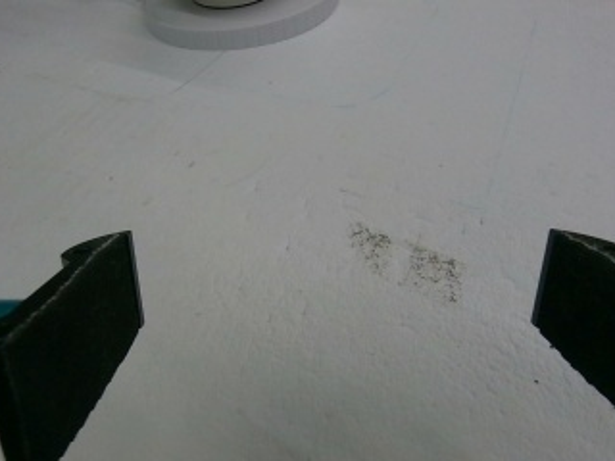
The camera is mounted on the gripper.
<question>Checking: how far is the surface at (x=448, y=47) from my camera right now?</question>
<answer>29 cm</answer>
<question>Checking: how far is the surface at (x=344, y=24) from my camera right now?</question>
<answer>32 cm</answer>
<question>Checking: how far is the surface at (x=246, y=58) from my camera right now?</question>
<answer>30 cm</answer>
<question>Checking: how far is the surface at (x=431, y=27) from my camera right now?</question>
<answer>31 cm</answer>
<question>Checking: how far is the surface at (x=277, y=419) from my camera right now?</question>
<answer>14 cm</answer>
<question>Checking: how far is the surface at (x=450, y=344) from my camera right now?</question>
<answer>15 cm</answer>
